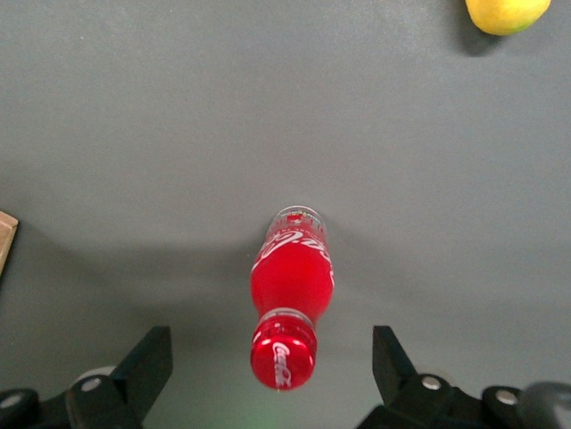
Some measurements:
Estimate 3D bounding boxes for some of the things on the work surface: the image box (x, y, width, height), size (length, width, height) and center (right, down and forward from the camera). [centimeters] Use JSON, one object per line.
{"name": "red coca-cola bottle", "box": [251, 206, 83, 184], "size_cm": [4.7, 4.1, 17.8], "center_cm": [0.5, 2.9, 22.8]}

